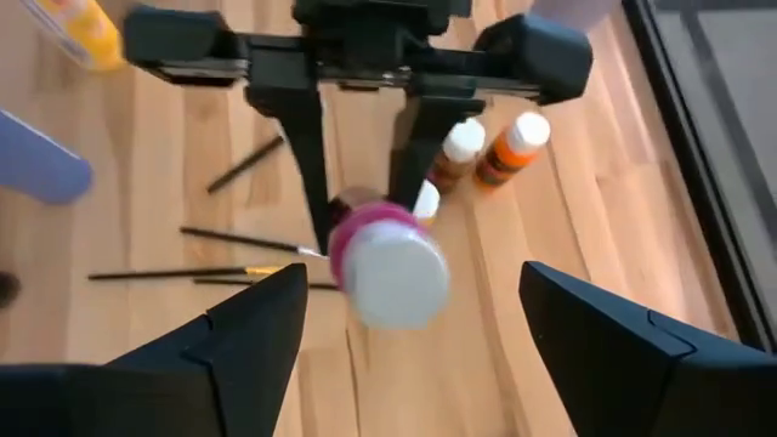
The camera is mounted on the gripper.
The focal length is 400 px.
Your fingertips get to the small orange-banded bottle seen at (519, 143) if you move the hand nine centimetres right, zero centimetres up and twenty-one centimetres forward.
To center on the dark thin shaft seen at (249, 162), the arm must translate left.
